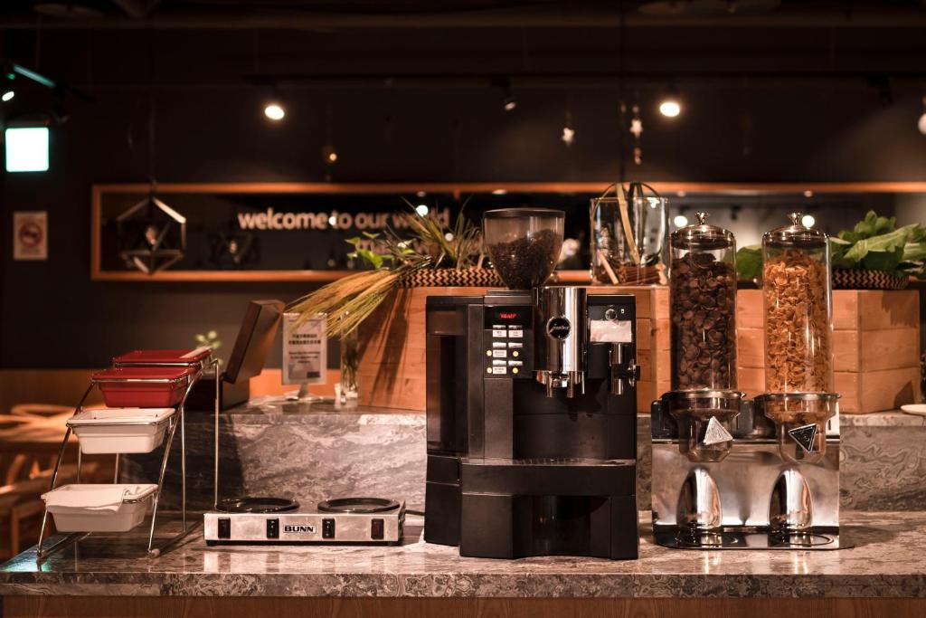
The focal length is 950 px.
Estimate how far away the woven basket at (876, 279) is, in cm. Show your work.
Edge pixels: (831, 279), (910, 279)
Physical size ≈ 17.3 cm
Size in pixels = 910 - 831 = 79 px
Depth = focal length * physical size / size in pixels = 950 * 17.3 / 79 = 208.0 cm
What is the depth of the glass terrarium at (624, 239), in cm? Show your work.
Edge pixels: (630, 182), (630, 284)
Physical size ≈ 23.2 cm
Size in pixels = 284 - 182 = 102 px
Depth = focal length * physical size / size in pixels = 950 * 23.2 / 102 = 216.1 cm
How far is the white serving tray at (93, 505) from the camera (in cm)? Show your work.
Edge pixels: (43, 500), (154, 500)
Physical size ≈ 20.4 cm
Size in pixels = 154 - 43 = 111 px
Depth = focal length * physical size / size in pixels = 950 * 20.4 / 111 = 174.6 cm
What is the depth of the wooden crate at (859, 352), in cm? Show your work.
Edge pixels: (737, 349), (920, 349)
Physical size ≈ 40.0 cm
Size in pixels = 920 - 737 = 183 px
Depth = focal length * physical size / size in pixels = 950 * 40.0 / 183 = 207.7 cm
